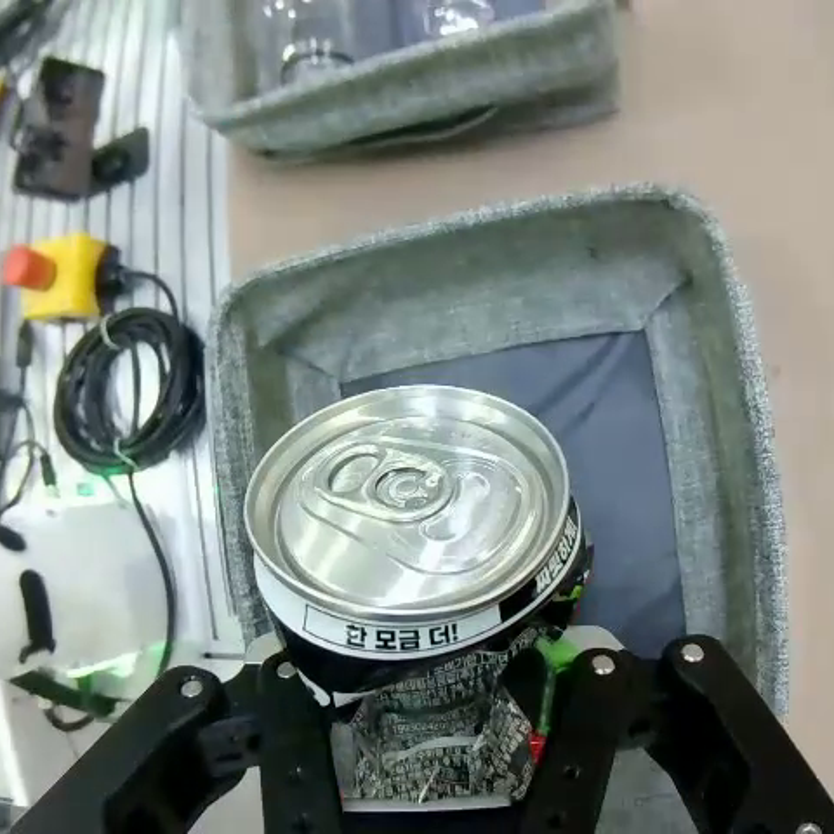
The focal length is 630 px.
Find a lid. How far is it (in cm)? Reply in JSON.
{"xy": [412, 503], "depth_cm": 10.8}
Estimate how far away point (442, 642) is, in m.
0.10
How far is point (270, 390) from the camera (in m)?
0.30
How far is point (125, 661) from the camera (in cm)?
49.0
